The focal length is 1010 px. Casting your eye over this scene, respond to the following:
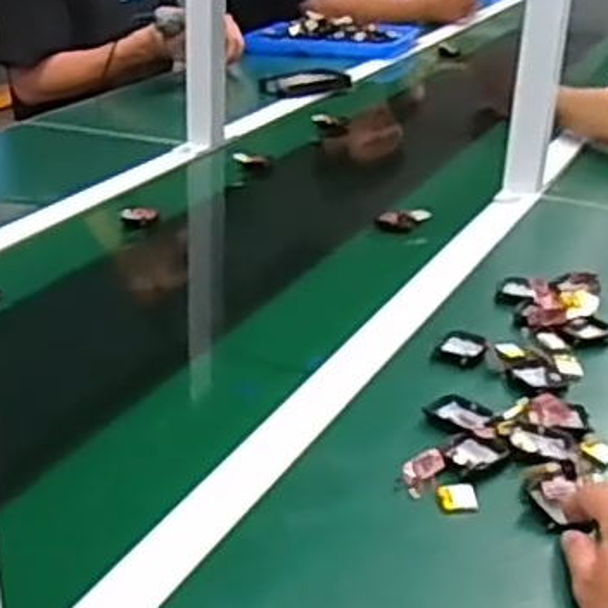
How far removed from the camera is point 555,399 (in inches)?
28.93

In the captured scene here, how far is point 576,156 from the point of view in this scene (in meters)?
1.35

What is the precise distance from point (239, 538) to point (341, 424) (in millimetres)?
150

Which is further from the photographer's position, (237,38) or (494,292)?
(237,38)

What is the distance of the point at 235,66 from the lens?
1.83m

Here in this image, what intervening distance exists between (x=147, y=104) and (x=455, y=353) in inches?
38.06

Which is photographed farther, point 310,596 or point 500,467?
point 500,467

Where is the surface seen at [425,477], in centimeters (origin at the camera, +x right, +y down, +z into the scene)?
(7.8, 11.2, 65.8)

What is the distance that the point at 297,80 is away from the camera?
63.06 inches

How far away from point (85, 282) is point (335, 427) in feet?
4.05

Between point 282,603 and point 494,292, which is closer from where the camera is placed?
point 282,603

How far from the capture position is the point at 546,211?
119.3cm

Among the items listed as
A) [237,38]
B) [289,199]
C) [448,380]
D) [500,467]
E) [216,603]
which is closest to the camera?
[216,603]

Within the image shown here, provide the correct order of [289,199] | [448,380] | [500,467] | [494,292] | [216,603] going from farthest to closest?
[289,199], [494,292], [448,380], [500,467], [216,603]

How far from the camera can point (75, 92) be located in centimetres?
168.6

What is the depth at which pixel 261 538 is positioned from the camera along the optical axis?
590mm

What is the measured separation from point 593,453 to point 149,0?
4.314 feet

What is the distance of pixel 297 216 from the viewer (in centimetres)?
235.2

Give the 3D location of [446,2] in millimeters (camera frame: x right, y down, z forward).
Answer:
(287, -615, 2131)

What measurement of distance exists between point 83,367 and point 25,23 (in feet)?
2.05

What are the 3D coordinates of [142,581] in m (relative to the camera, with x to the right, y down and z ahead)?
(-0.090, 0.155, 0.554)

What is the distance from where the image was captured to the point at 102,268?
1870 mm

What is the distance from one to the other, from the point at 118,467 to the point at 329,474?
20.3cm
